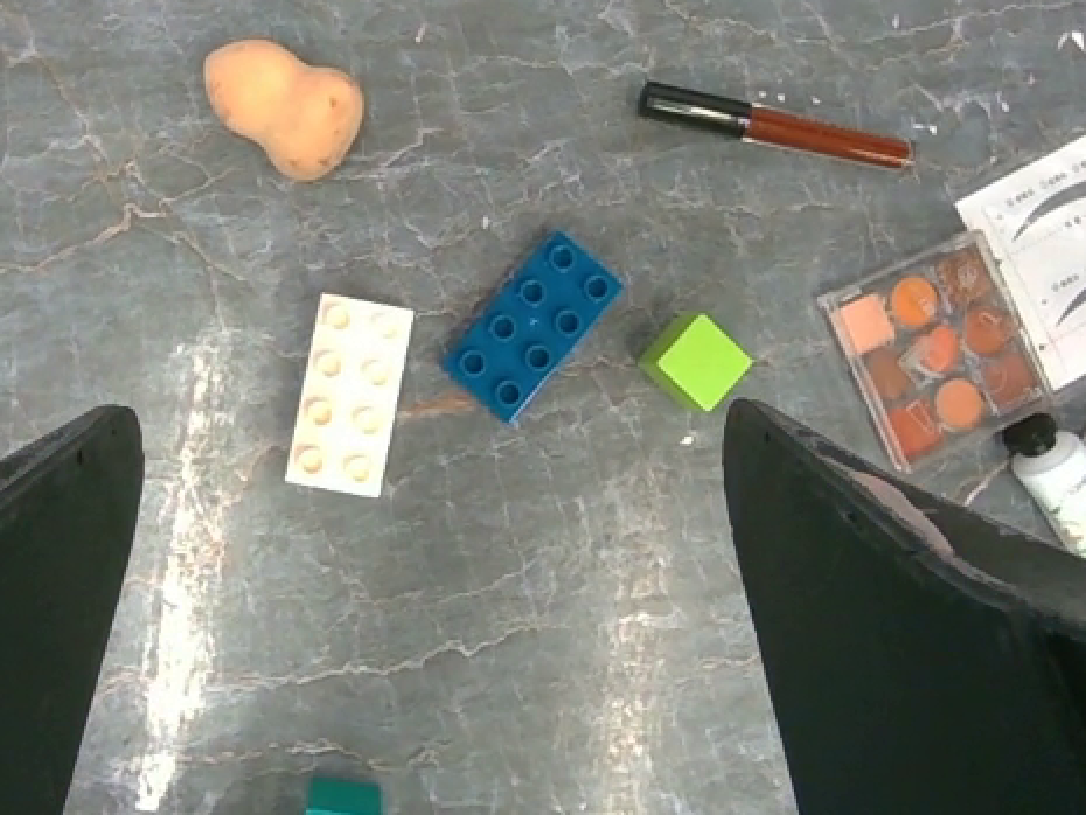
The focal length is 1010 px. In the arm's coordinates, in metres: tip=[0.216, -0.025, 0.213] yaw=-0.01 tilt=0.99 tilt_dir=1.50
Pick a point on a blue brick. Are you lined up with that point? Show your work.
Blue brick: pixel (538, 318)
Spot straight below the gripper: (387, 413)
Gap right in the image ≈ 0.054 m
Gap up in the image ≈ 0.033 m
Image right, in the arm's axes = (cos(yaw), sin(yaw)) = (cos(-0.01), sin(-0.01)) = (1.000, -0.010)
Image up, in the arm's axes = (-sin(yaw), cos(yaw)) = (0.010, 1.000)
Move = gap right × image right + gap up × image up = 0.054 × (1.000, -0.010) + 0.033 × (0.010, 1.000) = (0.054, 0.032) m
Target = tip + move = (0.216, -0.025) + (0.054, 0.032) = (0.270, 0.007) m
Distance to move = √(0.054² + 0.032²) = 0.063 m
Lined up (within 0.02 m)? 0.063 ≥ 0.02, so no
